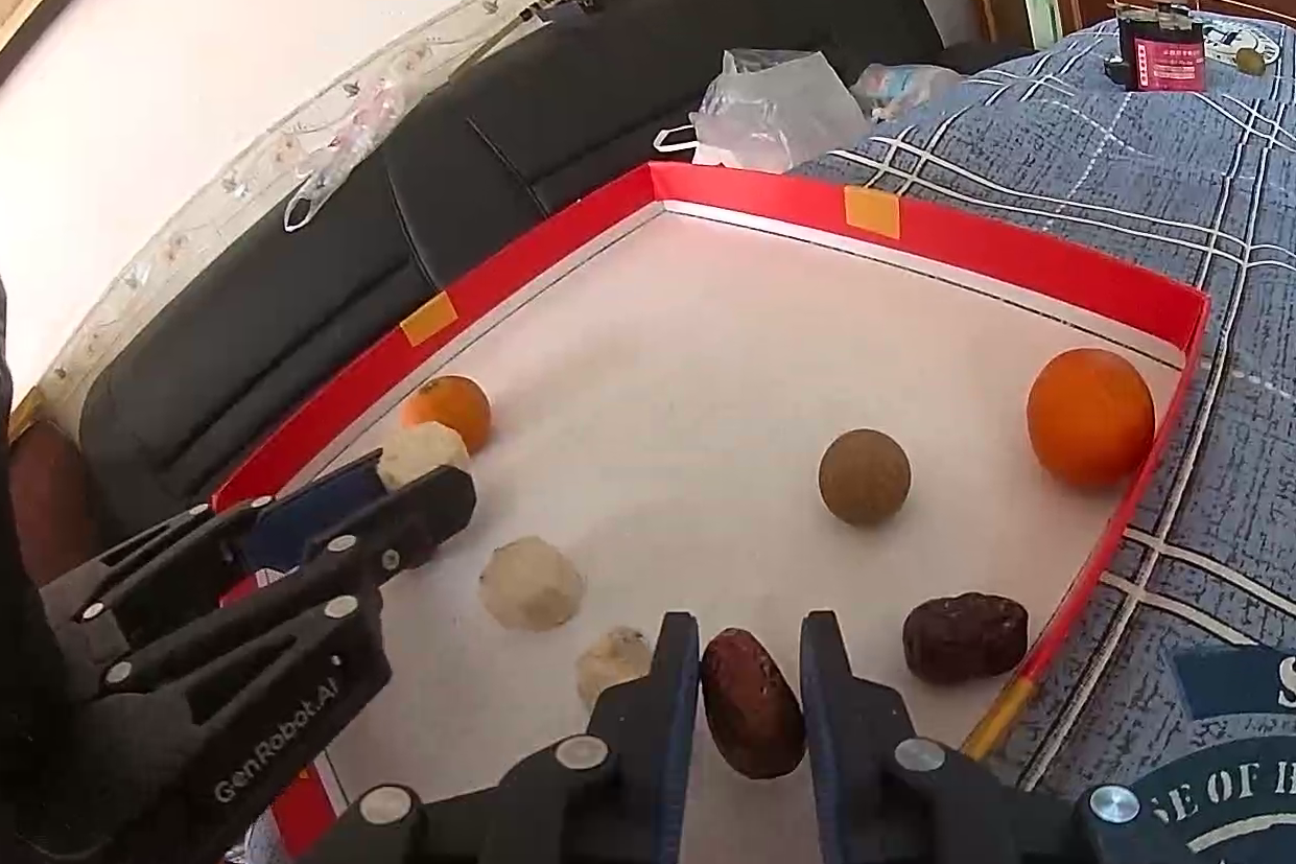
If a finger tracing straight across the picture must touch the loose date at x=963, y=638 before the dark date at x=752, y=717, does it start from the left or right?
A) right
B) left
A
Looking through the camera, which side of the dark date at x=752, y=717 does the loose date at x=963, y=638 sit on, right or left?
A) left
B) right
B
